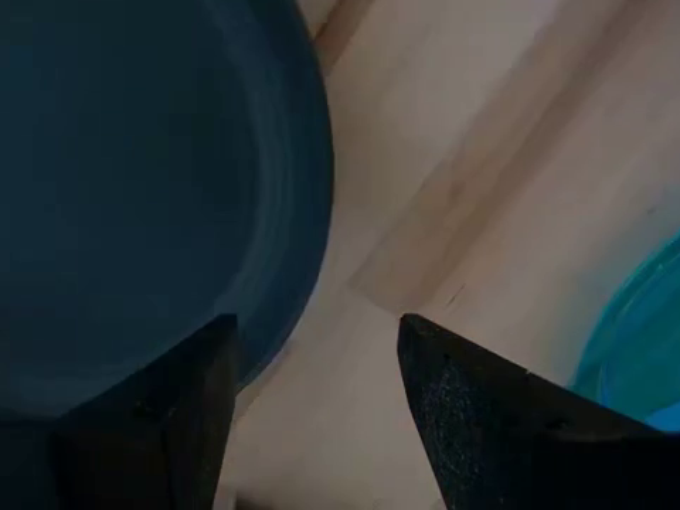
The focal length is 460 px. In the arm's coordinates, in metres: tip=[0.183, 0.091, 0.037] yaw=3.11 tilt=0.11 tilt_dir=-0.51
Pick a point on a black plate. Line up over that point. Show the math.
Black plate: pixel (43, 186)
Where the gripper would land: (330, 263)
Gap right in the image ≈ -0.099 m
Gap up in the image ≈ 0.029 m
Image right, in the arm's axes = (cos(yaw), sin(yaw)) = (cos(3.11), sin(3.11)) = (-1.000, 0.032)
Image up, in the arm's axes = (-sin(yaw), cos(yaw)) = (-0.032, -1.000)
Move = gap right · image right + gap up · image up = -0.099 · (-1.000, 0.032) + 0.029 · (-0.032, -1.000) = (0.098, -0.032) m
Goal = tip + move = (0.183, 0.091) + (0.098, -0.032) = (0.281, 0.059) m
Length of the move = √(0.098² + (-0.032)²) = 0.103 m
Lined up already (within 0.02 m)? 0.103 ≥ 0.02, so no
